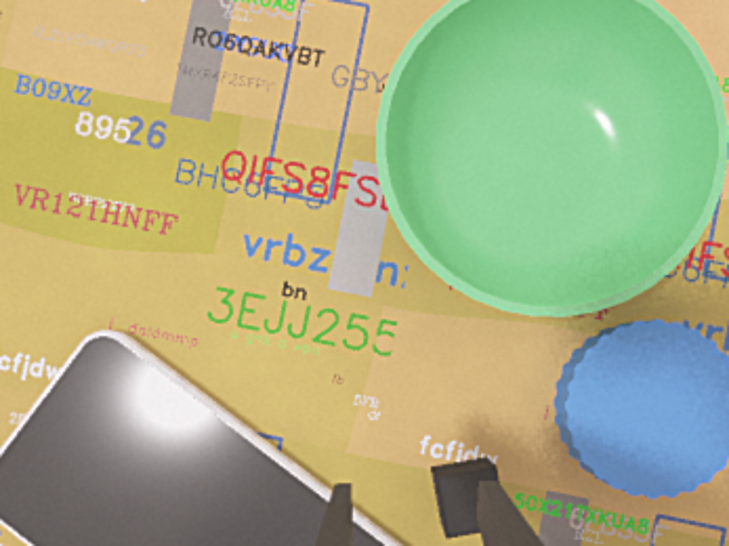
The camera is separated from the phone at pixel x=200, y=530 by 19 cm.
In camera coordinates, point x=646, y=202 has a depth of 20 cm.
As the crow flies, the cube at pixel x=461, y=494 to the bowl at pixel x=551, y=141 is 13 cm.
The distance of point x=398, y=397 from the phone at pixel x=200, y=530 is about 8 cm.
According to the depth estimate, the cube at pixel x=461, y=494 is 17 cm from the camera.
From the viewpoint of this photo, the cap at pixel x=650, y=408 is 18 cm away.
